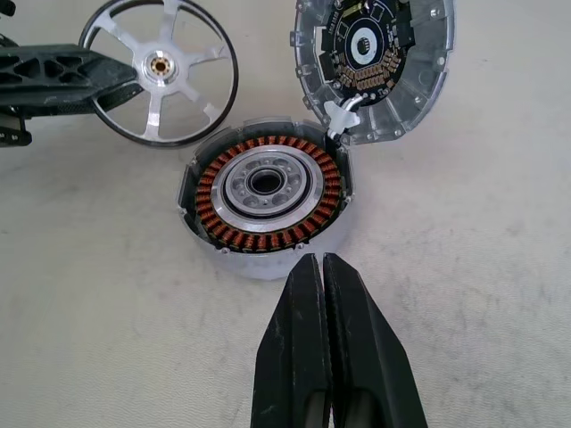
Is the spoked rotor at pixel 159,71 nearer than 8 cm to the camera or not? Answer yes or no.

No

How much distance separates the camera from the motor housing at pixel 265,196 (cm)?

About 17.5 cm

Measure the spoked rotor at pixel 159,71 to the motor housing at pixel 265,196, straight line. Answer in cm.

About 9.9 cm

